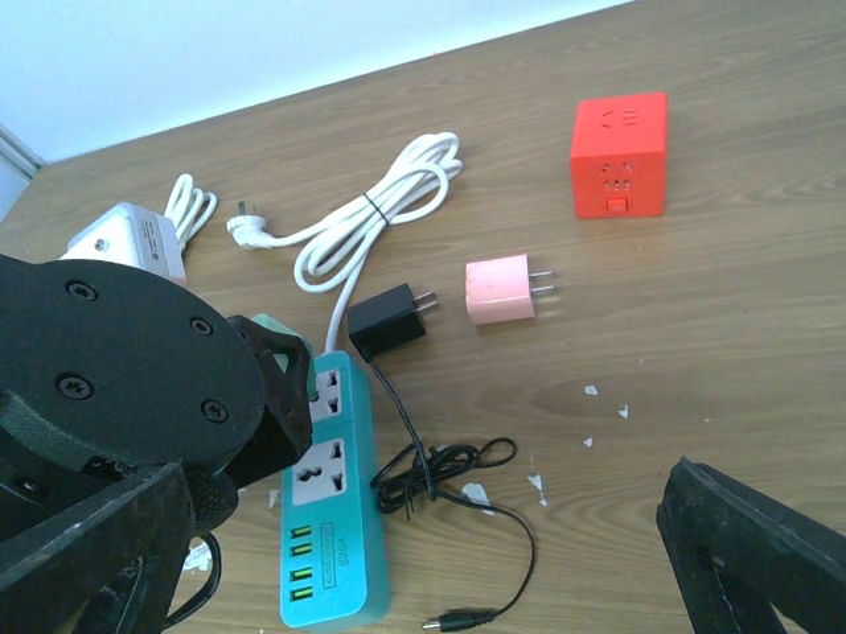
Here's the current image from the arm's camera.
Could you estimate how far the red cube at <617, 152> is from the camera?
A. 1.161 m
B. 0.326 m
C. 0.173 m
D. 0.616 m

B. 0.326 m

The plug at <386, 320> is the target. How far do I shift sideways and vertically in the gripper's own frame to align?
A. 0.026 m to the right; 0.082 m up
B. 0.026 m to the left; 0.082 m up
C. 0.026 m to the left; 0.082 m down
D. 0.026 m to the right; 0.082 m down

C. 0.026 m to the left; 0.082 m down

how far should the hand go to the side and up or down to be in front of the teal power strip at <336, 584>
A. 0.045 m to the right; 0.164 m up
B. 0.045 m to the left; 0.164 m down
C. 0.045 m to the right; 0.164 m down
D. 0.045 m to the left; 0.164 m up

B. 0.045 m to the left; 0.164 m down

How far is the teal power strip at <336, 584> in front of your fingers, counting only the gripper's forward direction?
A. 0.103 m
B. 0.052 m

A. 0.103 m

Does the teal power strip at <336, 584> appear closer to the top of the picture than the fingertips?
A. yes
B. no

B. no

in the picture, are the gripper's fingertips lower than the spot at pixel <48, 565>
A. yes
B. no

B. no

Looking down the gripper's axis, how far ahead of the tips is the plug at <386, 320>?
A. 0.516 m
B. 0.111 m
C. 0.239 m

C. 0.239 m

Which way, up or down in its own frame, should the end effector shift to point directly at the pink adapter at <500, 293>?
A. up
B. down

B. down

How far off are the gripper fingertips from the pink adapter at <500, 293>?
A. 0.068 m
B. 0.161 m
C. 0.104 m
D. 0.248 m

D. 0.248 m

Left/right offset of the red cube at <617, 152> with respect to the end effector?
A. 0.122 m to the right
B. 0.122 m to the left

A. 0.122 m to the right

